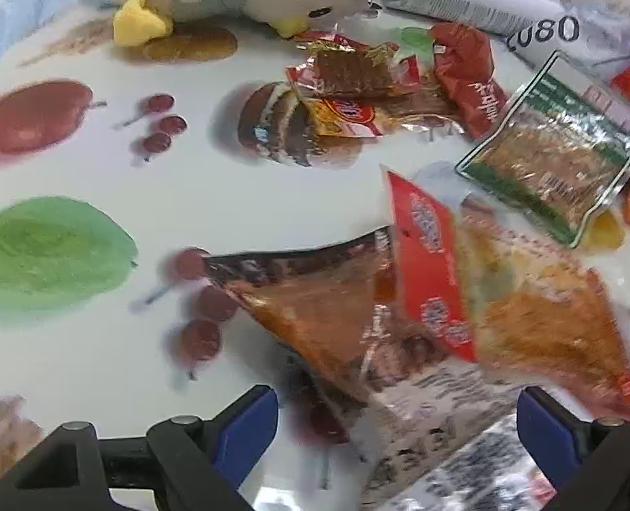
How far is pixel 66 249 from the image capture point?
220 mm

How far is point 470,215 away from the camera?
289mm

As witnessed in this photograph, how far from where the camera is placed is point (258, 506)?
0.163 meters

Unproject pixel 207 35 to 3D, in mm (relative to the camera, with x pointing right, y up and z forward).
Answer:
(-93, 179, 374)

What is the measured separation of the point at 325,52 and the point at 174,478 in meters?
0.348

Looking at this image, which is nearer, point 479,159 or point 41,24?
point 479,159

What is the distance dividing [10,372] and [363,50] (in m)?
0.322

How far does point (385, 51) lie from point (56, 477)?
363 millimetres

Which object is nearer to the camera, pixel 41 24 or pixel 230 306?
pixel 230 306

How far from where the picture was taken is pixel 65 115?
0.286 m

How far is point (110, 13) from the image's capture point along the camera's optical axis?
37.9cm

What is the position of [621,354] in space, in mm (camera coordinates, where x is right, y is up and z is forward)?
(167, -55, 233)

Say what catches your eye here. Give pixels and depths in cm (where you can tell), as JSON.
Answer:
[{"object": "white barcode packet", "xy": [467, 461]}, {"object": "red label", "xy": [431, 267]}, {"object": "green-edged packet", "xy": [553, 155], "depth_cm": 31.3}, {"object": "brown packet", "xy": [307, 301]}]

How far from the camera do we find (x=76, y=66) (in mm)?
323

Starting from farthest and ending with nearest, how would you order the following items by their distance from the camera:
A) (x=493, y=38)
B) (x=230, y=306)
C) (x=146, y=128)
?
(x=493, y=38) → (x=146, y=128) → (x=230, y=306)

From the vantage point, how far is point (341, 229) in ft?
0.869

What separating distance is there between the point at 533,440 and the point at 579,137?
0.922 ft

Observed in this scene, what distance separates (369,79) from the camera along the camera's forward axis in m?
0.343
